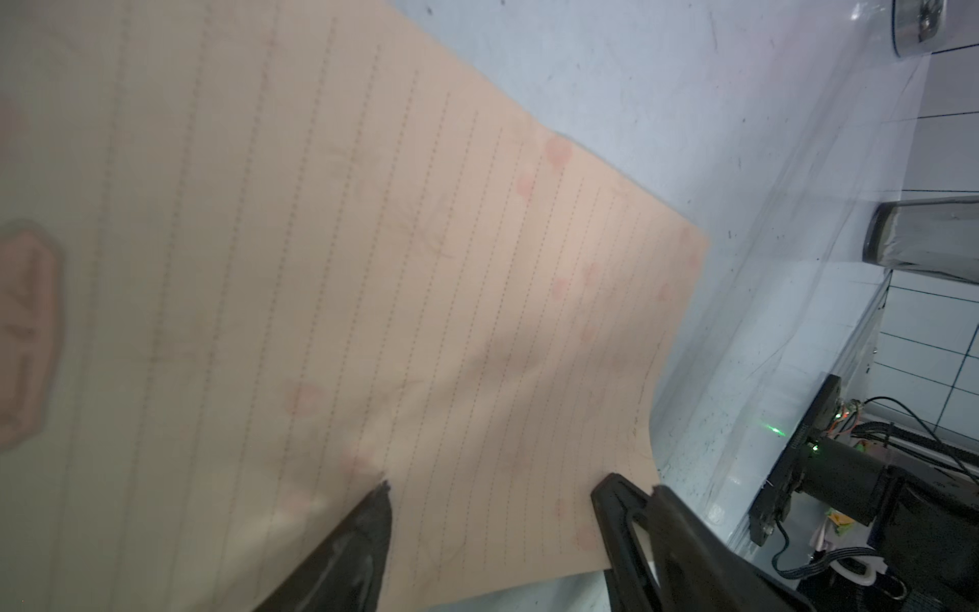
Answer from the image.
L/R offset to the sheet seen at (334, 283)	0.03 meters left
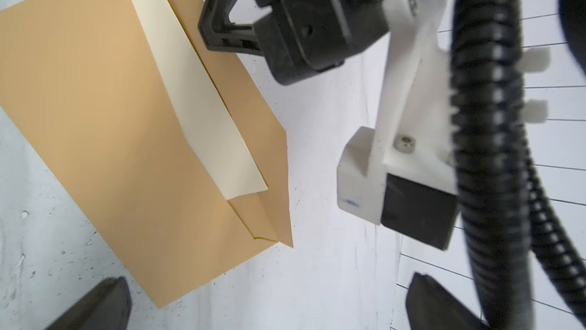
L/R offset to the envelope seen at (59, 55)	0.13 meters left
